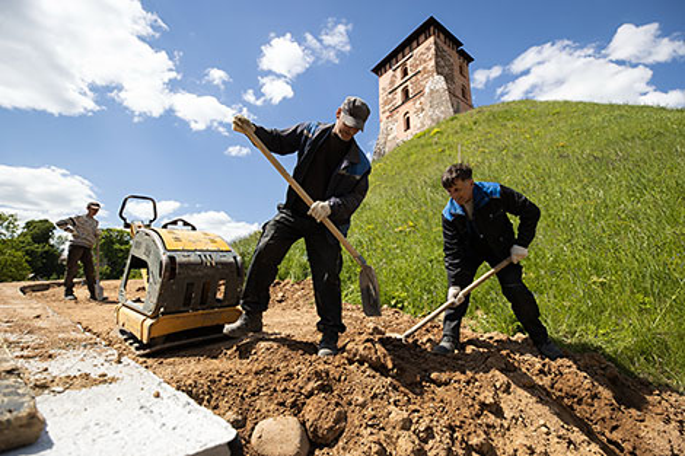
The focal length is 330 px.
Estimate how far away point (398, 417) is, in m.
1.669
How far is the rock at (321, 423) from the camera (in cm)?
167.3
